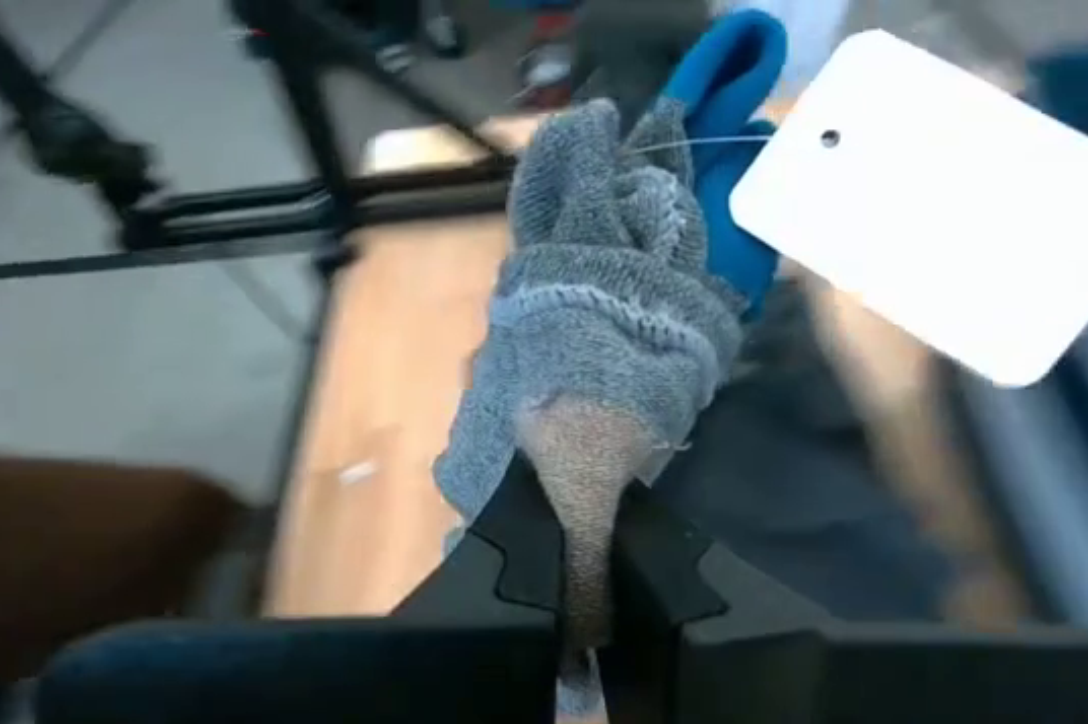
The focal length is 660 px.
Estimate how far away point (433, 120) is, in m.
0.647
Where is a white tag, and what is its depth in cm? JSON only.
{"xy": [967, 213], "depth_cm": 16.4}
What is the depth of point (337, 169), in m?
0.687
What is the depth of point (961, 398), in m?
0.449
